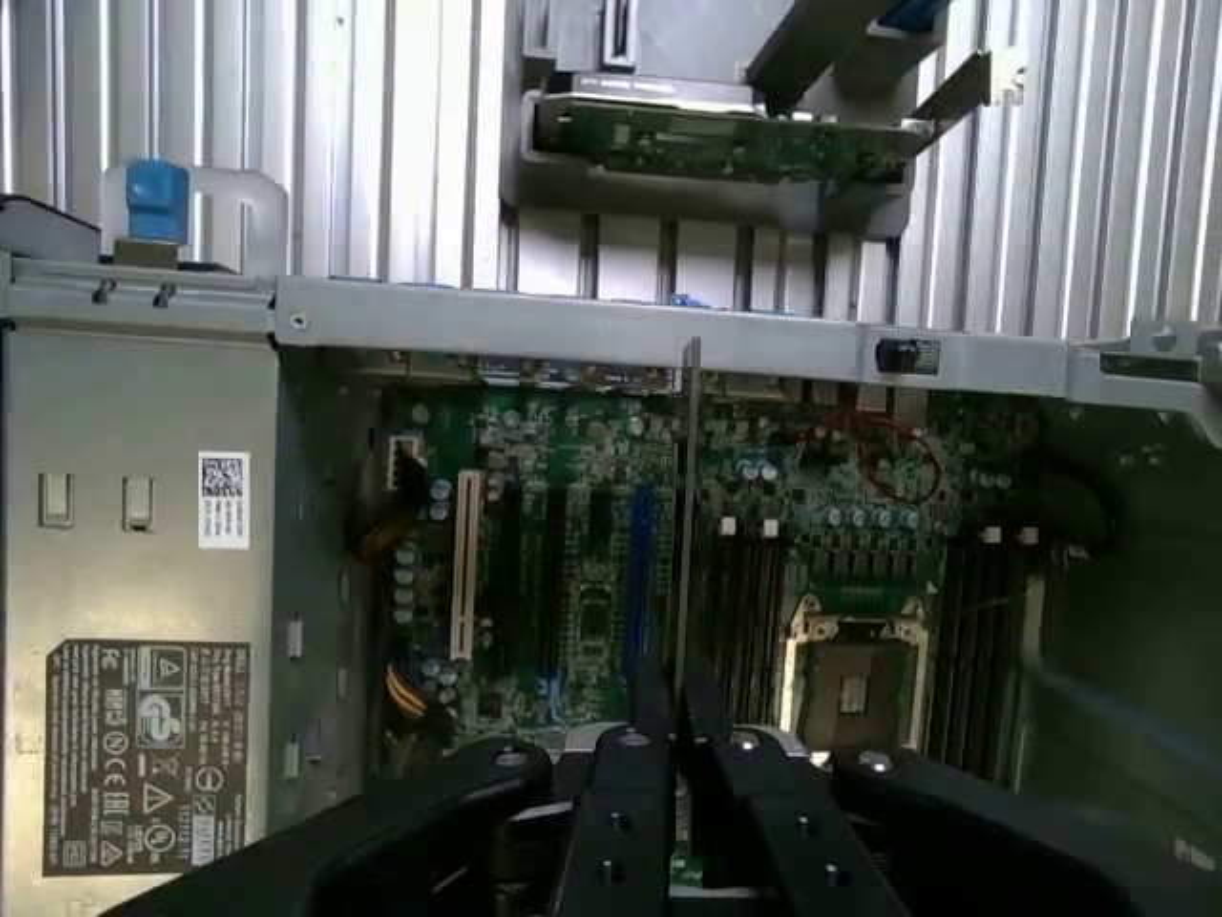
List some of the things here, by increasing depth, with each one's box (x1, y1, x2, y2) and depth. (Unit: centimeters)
black plastic bracket: [747, 0, 894, 113]; 30.6 cm
green circuit board: [537, 97, 928, 183]; 31.4 cm
green motherboard: [374, 382, 1041, 770]; 36.0 cm

